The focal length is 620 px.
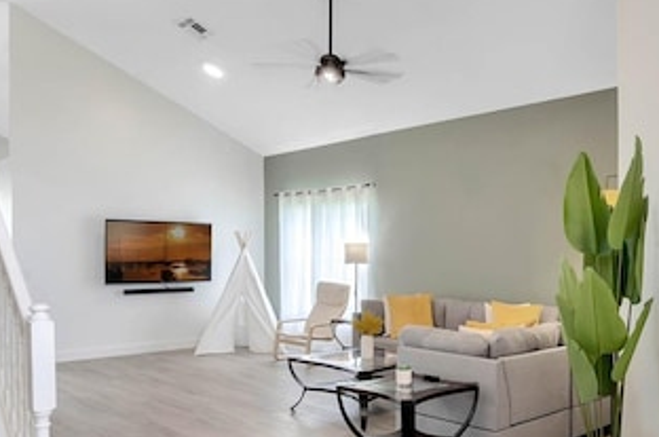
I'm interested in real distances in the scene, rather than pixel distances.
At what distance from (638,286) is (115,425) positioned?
393 cm

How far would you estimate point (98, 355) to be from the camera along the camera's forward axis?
7844 millimetres

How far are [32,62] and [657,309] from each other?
707cm

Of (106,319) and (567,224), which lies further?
(106,319)

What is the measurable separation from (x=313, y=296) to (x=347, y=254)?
1.25m

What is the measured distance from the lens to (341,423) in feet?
15.5

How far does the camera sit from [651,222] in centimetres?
287

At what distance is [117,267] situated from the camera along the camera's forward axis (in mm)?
7974

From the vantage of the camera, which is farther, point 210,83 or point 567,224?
point 210,83

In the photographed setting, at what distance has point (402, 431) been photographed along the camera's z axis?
321cm

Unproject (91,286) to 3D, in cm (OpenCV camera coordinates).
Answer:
(-279, 83, 787)

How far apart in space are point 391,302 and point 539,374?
305 cm

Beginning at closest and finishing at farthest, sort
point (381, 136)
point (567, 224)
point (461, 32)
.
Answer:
point (567, 224), point (461, 32), point (381, 136)

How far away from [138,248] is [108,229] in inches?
16.6

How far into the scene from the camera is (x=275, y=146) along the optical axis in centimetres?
904

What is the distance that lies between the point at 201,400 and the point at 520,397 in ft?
10.1

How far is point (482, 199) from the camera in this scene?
6.54 meters

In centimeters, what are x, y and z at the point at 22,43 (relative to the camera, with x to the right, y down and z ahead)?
(-330, -190, 744)

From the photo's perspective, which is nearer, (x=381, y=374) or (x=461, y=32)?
(x=381, y=374)

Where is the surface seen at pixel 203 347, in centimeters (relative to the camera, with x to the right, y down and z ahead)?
(-153, 164, 802)

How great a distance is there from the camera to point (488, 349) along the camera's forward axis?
358 cm

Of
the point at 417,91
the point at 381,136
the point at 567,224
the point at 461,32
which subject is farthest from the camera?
the point at 381,136

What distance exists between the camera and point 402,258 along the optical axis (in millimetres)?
7465
